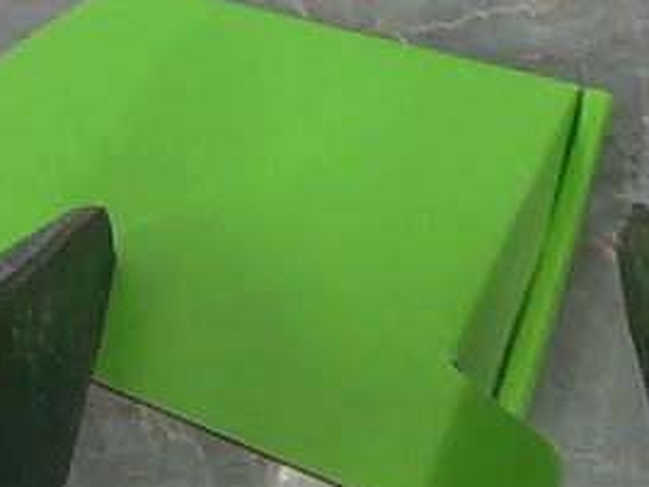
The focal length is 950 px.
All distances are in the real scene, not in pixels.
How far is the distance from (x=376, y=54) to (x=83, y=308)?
0.092m

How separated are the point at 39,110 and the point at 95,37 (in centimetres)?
2.8

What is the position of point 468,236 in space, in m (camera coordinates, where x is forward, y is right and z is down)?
(0.165, 0.025, -0.002)

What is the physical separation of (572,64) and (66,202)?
0.123 m

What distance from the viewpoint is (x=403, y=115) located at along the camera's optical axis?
0.186 metres

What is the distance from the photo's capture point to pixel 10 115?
19.1 centimetres

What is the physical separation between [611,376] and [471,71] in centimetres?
7.7

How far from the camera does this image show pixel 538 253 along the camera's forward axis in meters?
0.186

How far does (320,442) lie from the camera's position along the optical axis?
0.142 meters

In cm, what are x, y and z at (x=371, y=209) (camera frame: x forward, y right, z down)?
(16.9, 0.9, -0.6)

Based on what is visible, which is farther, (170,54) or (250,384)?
(170,54)

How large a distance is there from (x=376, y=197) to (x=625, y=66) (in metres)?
0.085

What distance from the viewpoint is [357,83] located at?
0.194 m

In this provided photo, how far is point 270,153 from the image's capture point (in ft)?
0.588

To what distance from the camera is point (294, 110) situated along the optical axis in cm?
18.8

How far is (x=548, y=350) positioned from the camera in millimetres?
221

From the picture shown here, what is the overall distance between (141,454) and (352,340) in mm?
117

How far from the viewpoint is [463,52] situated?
0.754ft

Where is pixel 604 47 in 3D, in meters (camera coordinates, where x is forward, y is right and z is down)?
(0.220, 0.067, -0.047)

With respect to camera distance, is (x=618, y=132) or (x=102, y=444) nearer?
(x=618, y=132)

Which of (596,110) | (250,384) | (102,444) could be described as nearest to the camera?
(250,384)

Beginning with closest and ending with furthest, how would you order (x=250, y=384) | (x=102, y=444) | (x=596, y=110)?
(x=250, y=384) → (x=596, y=110) → (x=102, y=444)
